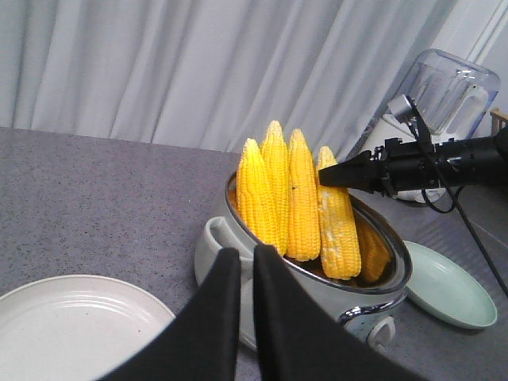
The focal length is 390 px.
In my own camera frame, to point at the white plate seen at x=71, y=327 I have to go down.
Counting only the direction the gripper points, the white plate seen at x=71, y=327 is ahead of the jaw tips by 20.1 centimeters.
